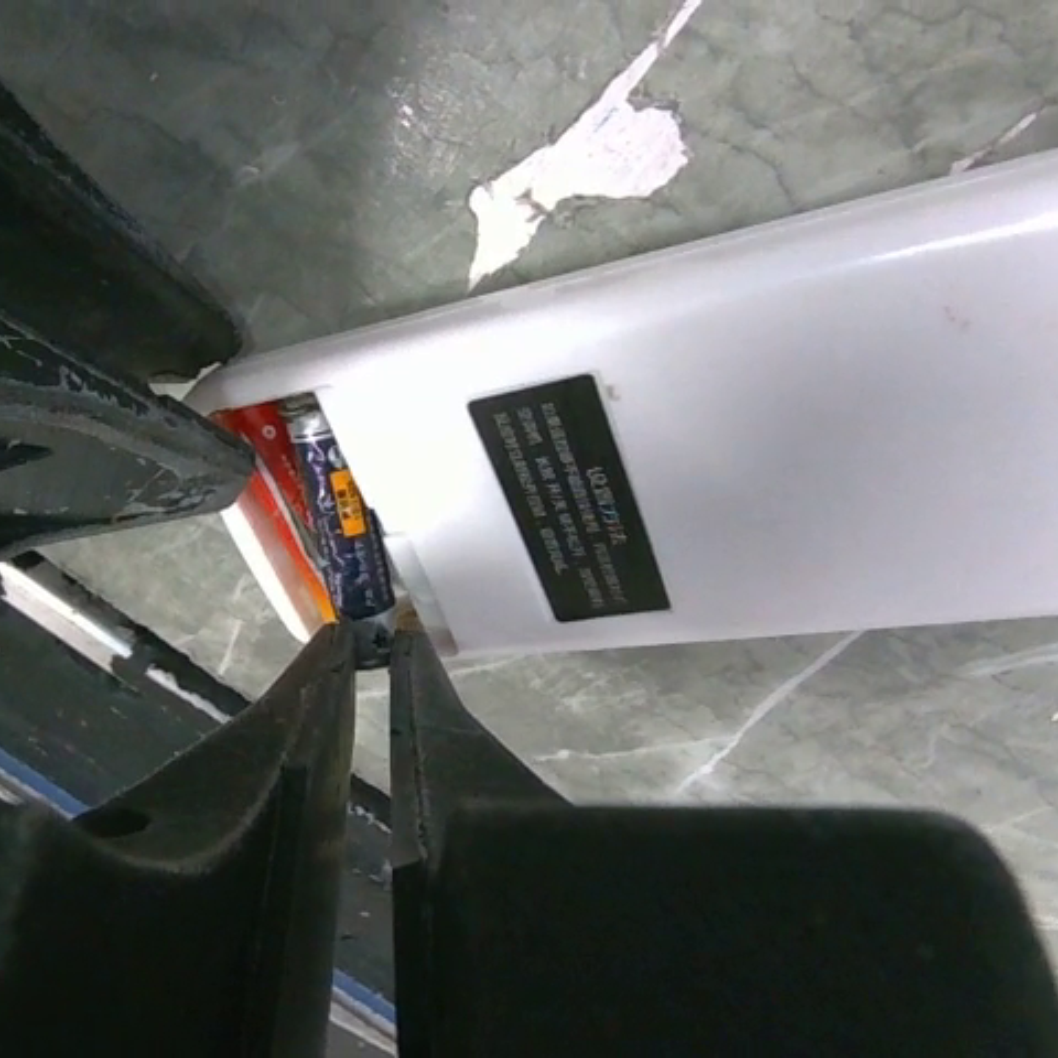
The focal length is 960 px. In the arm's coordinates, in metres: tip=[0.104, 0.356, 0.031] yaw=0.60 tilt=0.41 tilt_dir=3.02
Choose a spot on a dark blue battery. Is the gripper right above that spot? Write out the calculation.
Dark blue battery: pixel (344, 530)
Where the gripper would land: (413, 568)
Offset right in the picture ~ -0.005 m
Offset up in the picture ~ 0.019 m
Picture right, in the arm's axes = (cos(yaw), sin(yaw)) = (cos(0.60), sin(0.60)) = (0.825, 0.565)
Picture up, in the arm's axes = (-sin(yaw), cos(yaw)) = (-0.565, 0.825)
Move = offset right * picture right + offset up * picture up = -0.005 * (0.825, 0.565) + 0.019 * (-0.565, 0.825) = (-0.015, 0.013) m
Target = tip + move = (0.104, 0.356) + (-0.015, 0.013) = (0.089, 0.369) m
Distance to move = sqrt((-0.015)**2 + 0.013**2) = 0.01985 m
Lined up (within 0.02 m)? 0.01985 < 0.02, so yes
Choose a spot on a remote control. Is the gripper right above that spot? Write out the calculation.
Remote control: pixel (891, 375)
Where the gripper would land: (413, 568)
Offset right in the picture ~ 0.061 m
Offset up in the picture ~ 0.054 m
Picture right, in the arm's axes = (cos(yaw), sin(yaw)) = (cos(0.60), sin(0.60)) = (0.825, 0.565)
Picture up, in the arm's axes = (-sin(yaw), cos(yaw)) = (-0.565, 0.825)
Move = offset right * picture right + offset up * picture up = 0.061 * (0.825, 0.565) + 0.054 * (-0.565, 0.825) = (0.020, 0.079) m
Target = tip + move = (0.104, 0.356) + (0.020, 0.079) = (0.124, 0.435) m
Distance to move = sqrt(0.020**2 + 0.079**2) = 0.081 m
Lined up (within 0.02 m)? 0.081 >= 0.02, so no
